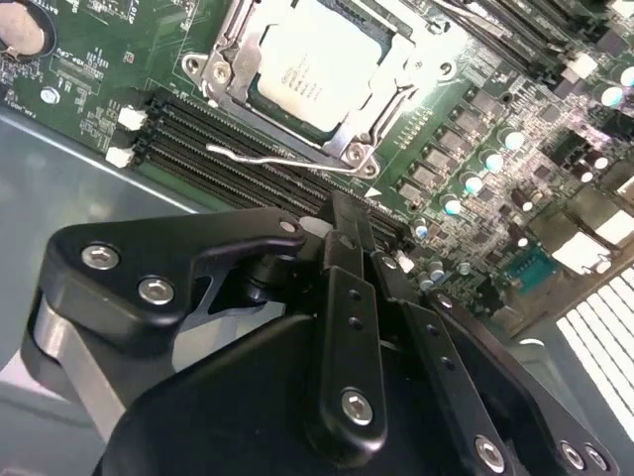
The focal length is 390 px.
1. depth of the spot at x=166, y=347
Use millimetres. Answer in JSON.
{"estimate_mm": 71}
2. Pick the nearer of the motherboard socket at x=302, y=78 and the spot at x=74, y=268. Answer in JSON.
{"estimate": "spot at x=74, y=268"}
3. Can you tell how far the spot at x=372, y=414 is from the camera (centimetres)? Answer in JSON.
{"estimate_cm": 6.3}
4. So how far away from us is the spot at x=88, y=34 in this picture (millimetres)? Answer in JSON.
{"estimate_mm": 166}
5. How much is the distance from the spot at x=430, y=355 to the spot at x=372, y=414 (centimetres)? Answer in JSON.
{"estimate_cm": 2.5}
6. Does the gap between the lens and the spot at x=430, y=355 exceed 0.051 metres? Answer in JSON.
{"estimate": true}
